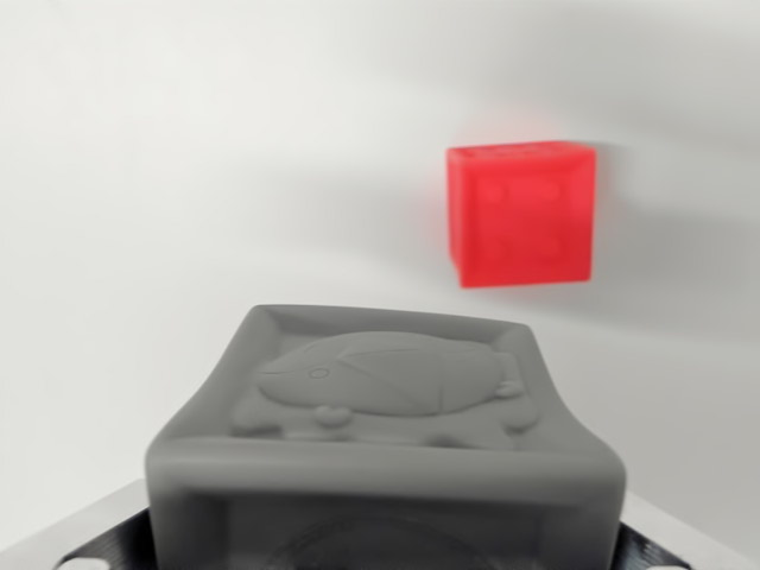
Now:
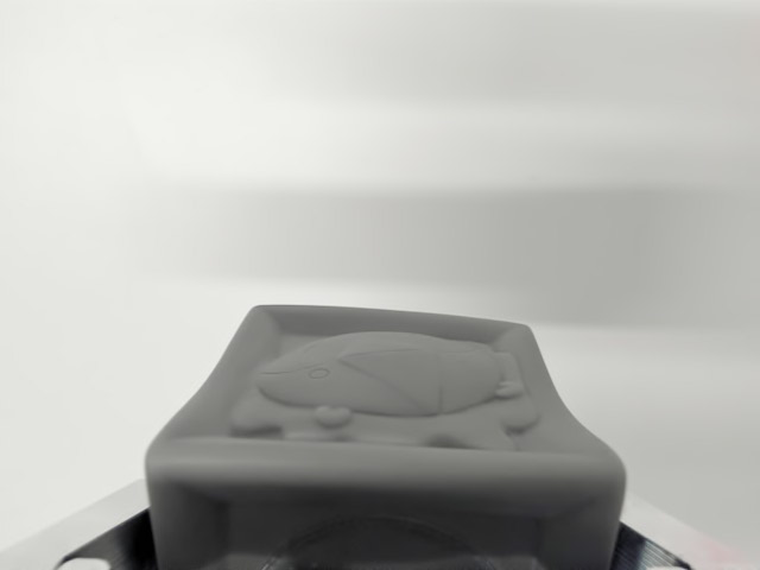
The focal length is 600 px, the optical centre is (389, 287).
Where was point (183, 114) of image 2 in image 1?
out of view
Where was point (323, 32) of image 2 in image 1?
[48, 131]
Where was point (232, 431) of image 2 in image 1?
on the gripper
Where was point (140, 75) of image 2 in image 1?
out of view
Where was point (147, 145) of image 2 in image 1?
out of view
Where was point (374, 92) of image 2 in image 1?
[88, 184]
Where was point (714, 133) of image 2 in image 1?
[361, 267]
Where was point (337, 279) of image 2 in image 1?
[48, 328]
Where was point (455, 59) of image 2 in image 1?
[156, 172]
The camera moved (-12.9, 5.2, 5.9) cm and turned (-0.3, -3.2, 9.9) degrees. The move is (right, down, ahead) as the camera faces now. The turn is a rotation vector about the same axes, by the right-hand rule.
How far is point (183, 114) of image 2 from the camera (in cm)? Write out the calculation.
In image 1: out of view, so can't triangulate
Estimated depth ≈ 24.5 cm
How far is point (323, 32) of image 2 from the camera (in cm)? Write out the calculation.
In image 1: (48, 131)
Lens distortion: small
Corrected for the turn = (48, 131) rotated by (0.3, 3.2, -9.9) degrees = (69, 189)
Shift in x = 69 − 323 = -254 px
Pixels from centre = 69 − 389 = -320 px
Depth = (focal length × move right − pixels from centre × move ahead) / shift = (600 × (-12.9) − (-320) × 5.9) / (-254) = (-7740 − (-1888)) / (-254) = -5852 / (-254) = 23.0 cm
